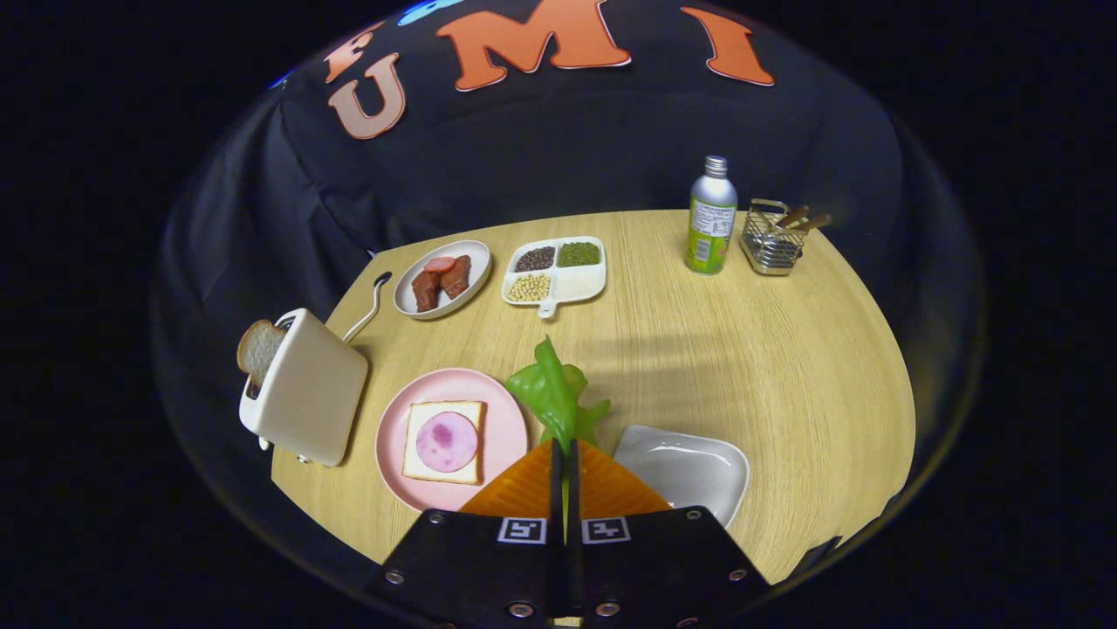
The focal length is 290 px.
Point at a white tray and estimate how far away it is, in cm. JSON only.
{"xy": [576, 280], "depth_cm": 41.6}
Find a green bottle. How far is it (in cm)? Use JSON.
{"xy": [711, 190], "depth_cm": 27.0}
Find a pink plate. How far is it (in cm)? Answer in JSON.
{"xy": [448, 385], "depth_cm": 32.8}
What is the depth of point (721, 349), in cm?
30.7
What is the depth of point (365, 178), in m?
0.64
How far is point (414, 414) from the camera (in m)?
0.30
